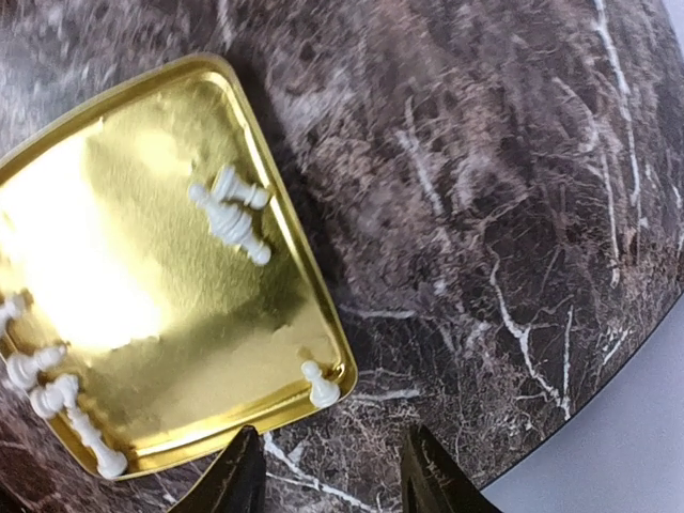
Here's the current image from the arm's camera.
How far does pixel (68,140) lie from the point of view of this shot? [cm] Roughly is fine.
Its depth is about 13 cm.
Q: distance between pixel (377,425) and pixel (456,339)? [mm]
Around 71 mm.
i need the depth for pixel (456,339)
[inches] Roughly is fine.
Looks like 8 in.
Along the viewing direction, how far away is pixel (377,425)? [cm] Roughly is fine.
Its depth is about 20 cm.
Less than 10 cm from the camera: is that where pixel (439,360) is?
No
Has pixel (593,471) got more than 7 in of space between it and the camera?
Yes
